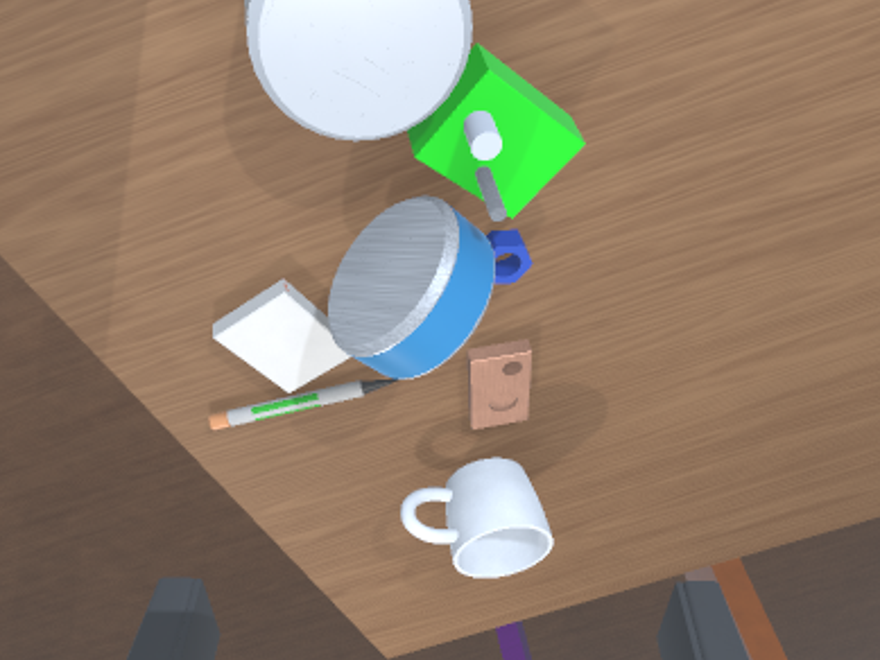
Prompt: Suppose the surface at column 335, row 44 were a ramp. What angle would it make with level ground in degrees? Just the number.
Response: 0

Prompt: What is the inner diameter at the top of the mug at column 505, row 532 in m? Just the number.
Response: 0.07

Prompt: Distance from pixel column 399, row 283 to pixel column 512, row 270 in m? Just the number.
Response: 0.09

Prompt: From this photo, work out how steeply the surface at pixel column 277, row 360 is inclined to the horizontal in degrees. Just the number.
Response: 0

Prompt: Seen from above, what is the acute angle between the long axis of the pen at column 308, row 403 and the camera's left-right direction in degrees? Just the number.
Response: 8

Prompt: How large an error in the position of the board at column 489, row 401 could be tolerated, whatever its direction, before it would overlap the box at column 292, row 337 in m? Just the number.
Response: 0.07

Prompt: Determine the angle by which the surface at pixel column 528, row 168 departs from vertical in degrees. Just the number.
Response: 90

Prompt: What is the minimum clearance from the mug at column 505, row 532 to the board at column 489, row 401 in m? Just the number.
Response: 0.05

